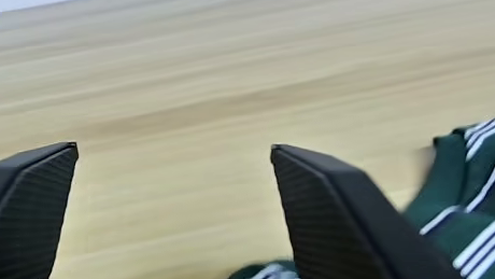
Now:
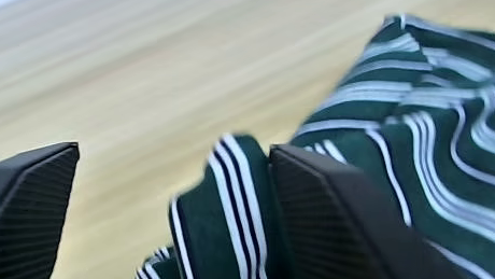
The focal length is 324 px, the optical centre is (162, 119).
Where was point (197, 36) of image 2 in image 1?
[343, 106]
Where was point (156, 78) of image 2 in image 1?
hidden
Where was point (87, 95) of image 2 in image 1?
[184, 156]
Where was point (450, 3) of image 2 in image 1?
out of view
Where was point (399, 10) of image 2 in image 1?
out of view
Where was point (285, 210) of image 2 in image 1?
on the gripper
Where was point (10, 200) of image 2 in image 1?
on the gripper
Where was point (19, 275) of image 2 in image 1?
on the gripper
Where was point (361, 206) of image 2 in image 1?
on the gripper
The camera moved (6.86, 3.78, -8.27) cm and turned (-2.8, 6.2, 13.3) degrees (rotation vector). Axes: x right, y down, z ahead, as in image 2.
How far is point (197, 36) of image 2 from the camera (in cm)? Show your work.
Match in image 1: (343, 106)
Lens distortion: small
With the camera's turn undone = (343, 106) rotated by (2.8, -6.2, -13.3) degrees = (292, 56)
Shift in x = 292 - 197 = 95 px
Pixels from centre = 292 - 162 = 130 px
Depth = (focal length * move right - pixels from centre * move ahead) / shift = (324 * 6.86 - 130 * (-8.27)) / 95 = (2222.64 - (-1075.1)) / 95 = 3297.74 / 95 = 34.7 cm
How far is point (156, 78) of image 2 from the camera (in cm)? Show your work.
Match in image 1: hidden, so can't triangulate
Depth by eye ~ 30.9 cm
